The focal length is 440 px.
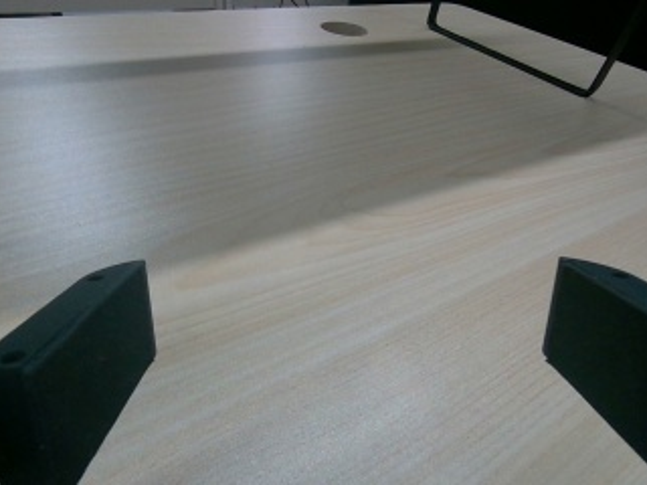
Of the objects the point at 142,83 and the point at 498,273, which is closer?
the point at 498,273

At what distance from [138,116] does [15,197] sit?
11.7 centimetres

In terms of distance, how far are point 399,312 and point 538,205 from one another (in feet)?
0.506

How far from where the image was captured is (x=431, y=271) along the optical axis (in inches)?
9.38

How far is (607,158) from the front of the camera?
0.377m

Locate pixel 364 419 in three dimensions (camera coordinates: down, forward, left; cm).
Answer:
(6.8, 16.9, -1.6)

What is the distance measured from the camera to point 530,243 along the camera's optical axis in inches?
10.55

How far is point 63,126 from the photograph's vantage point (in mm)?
305

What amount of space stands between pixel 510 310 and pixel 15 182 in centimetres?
28.5

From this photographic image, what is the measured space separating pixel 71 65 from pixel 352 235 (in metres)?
0.316

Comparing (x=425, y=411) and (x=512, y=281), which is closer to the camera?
(x=425, y=411)

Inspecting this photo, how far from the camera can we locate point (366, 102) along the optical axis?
40.3 cm

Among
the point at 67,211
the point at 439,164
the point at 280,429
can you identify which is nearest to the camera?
the point at 280,429

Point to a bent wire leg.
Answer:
(532,71)

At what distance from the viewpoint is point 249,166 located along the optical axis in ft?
0.967

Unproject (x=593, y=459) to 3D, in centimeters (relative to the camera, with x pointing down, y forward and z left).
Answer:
(8.3, 16.9, -10.3)

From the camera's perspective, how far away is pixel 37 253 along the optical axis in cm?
21.1

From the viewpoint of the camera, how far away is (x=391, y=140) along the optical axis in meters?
0.350
